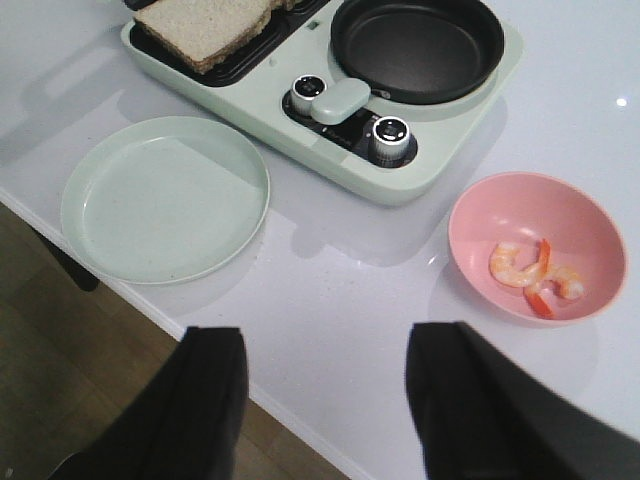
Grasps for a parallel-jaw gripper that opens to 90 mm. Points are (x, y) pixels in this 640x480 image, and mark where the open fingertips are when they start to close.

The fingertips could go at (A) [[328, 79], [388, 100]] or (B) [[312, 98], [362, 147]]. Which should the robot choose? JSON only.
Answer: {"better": "B", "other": "slips"}

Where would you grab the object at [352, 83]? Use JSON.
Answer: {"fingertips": [[307, 115], [359, 135]]}

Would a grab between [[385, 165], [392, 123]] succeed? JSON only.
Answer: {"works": true}

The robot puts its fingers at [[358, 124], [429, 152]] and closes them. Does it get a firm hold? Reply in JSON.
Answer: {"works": false, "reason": "blocked"}

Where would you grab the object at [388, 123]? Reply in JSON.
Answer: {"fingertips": [[366, 168], [404, 117]]}

